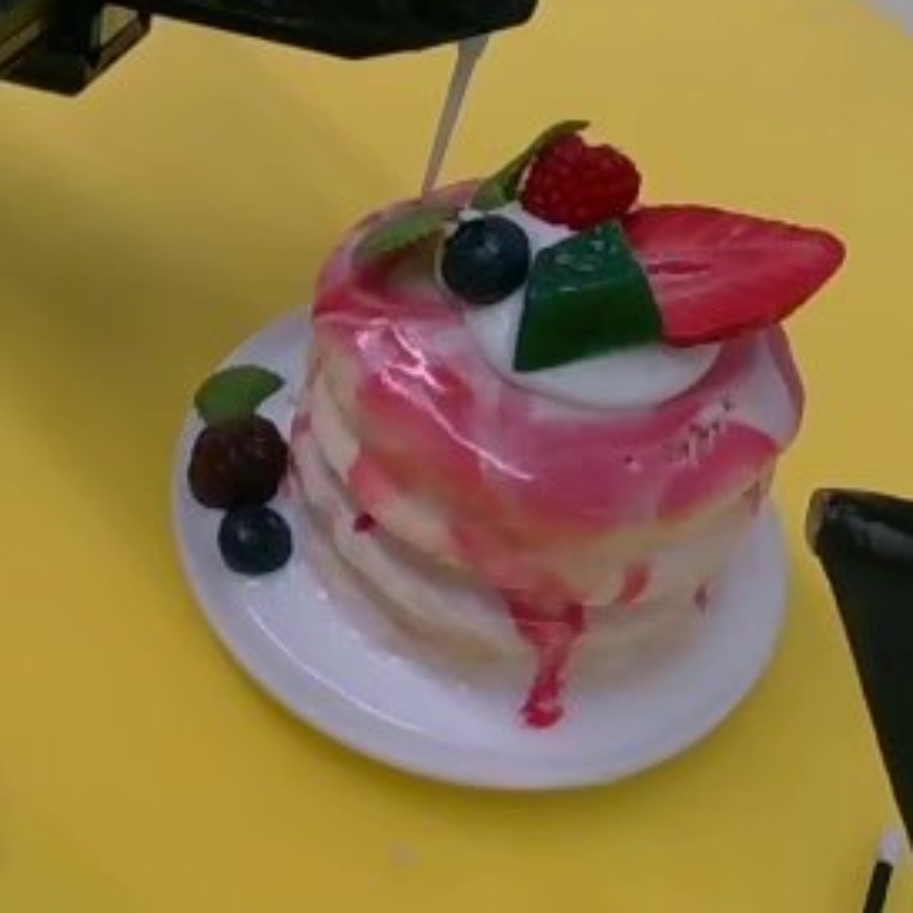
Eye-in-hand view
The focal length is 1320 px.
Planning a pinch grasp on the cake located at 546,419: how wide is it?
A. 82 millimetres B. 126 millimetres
A
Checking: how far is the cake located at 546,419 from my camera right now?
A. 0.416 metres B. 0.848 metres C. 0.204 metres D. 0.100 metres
C
